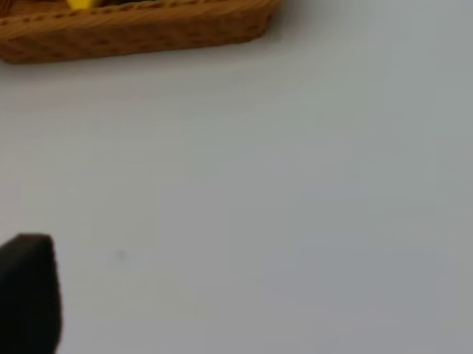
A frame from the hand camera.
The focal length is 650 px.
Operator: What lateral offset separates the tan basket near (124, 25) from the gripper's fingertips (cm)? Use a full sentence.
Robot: Measured left/right from the fingertips, the tan basket near (124, 25) sits 13.1 cm to the left.
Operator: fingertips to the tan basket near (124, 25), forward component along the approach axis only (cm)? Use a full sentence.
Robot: For the fingertips to be even with the tan basket near (124, 25), the arm must advance 37.1 cm.
